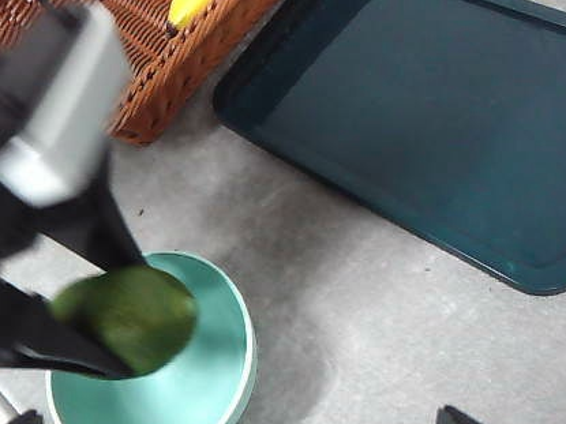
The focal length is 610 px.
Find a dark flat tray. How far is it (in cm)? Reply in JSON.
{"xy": [448, 119], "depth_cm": 37.5}
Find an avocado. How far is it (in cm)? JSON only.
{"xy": [127, 315], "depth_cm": 26.9}
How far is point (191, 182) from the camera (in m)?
0.426
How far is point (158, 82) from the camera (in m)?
0.387
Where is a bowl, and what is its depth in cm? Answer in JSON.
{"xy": [190, 412], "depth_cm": 35.6}
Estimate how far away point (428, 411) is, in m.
0.319
